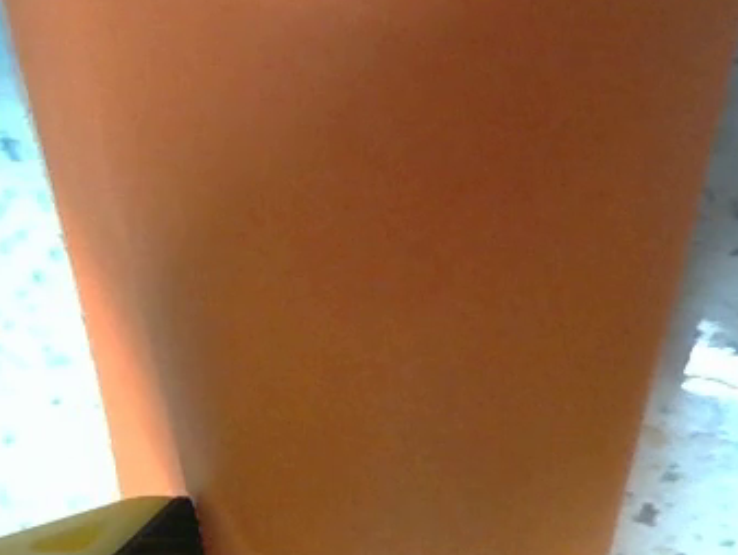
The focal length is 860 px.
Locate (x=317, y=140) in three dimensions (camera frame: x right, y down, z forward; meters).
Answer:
(-0.004, -0.011, 0.066)

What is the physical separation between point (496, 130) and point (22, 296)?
0.353ft

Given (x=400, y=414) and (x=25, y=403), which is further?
(x=25, y=403)

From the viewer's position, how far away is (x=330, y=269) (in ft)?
0.24

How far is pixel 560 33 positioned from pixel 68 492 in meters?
0.14

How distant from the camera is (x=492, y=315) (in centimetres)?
7.3

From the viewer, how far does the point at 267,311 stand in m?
0.08

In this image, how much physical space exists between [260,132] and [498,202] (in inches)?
0.76

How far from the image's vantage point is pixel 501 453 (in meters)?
0.08

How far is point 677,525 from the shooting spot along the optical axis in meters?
0.10

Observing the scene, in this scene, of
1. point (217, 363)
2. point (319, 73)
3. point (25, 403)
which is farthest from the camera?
point (25, 403)

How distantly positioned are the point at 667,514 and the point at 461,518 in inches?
1.18

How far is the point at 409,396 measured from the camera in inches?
3.05

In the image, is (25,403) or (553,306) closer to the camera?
(553,306)

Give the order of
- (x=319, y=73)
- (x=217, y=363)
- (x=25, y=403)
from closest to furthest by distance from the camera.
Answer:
(x=319, y=73)
(x=217, y=363)
(x=25, y=403)

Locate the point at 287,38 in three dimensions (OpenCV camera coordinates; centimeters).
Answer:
(-0.6, -1.8, 6.3)

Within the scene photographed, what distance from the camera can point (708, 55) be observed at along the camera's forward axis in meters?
0.07

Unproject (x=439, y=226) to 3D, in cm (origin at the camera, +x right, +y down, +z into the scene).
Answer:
(0.6, -0.4, 6.8)

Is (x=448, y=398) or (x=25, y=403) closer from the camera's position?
(x=448, y=398)

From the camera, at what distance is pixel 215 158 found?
7.1 centimetres

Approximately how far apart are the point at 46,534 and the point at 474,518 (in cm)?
4.0

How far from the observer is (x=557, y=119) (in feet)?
0.21
